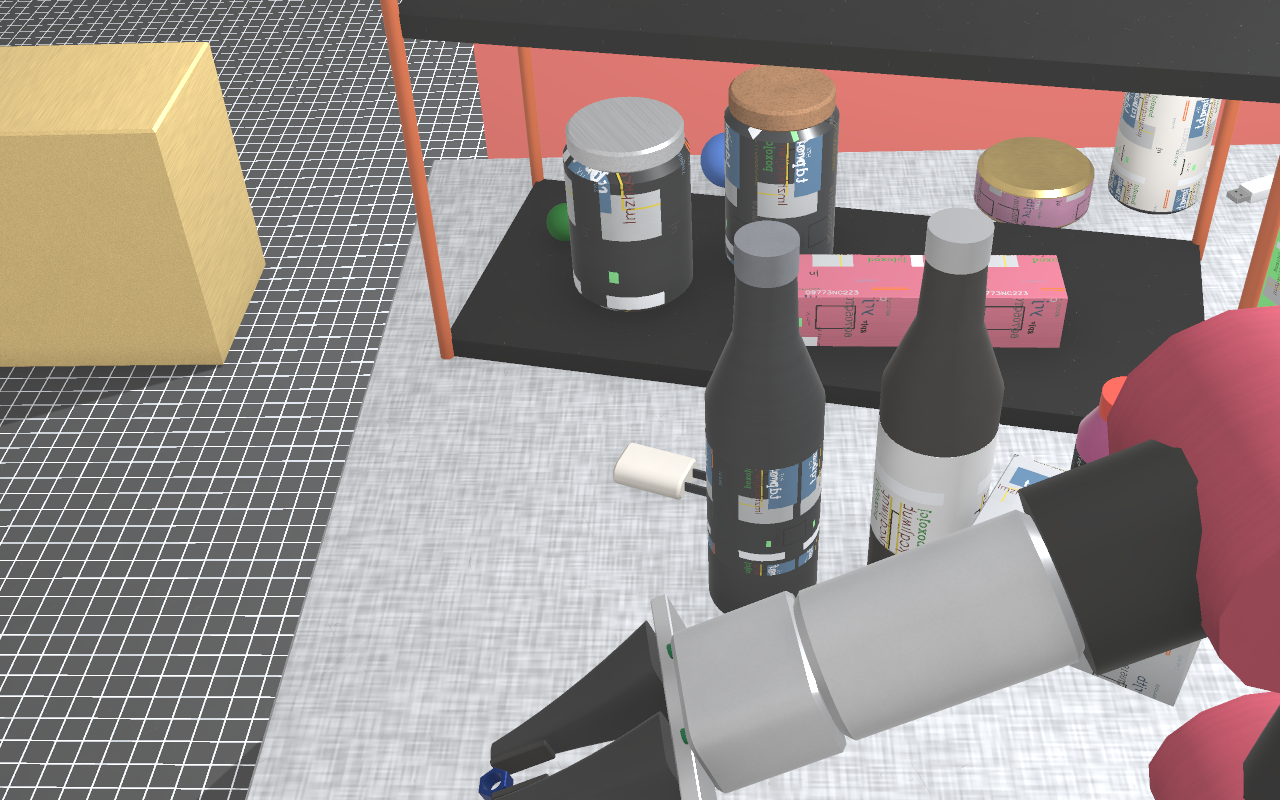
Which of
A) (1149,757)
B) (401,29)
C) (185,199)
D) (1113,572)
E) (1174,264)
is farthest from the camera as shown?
(185,199)

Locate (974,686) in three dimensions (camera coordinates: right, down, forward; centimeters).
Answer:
(9.7, 8.3, 41.8)

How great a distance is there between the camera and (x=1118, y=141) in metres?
1.065

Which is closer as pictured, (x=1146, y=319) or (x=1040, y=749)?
(x=1040, y=749)

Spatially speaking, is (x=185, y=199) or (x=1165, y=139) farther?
(x=185, y=199)

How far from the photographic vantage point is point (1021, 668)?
1.364ft

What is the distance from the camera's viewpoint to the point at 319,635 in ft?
2.595

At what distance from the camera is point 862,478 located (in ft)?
2.846

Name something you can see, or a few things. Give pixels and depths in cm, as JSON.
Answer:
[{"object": "bottle", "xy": [939, 397], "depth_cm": 69.1}, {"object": "plug", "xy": [1251, 190], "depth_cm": 107.3}]

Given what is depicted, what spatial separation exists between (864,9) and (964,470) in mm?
267

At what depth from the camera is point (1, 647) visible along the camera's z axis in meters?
1.686

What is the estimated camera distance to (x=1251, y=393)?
40.2cm

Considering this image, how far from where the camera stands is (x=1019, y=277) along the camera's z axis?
924mm

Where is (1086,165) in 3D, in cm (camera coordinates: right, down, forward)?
(33.0, -17.3, 106.3)

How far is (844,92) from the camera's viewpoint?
4.761 feet

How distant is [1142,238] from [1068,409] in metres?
0.206

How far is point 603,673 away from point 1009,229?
2.220 feet

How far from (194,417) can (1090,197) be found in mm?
1338
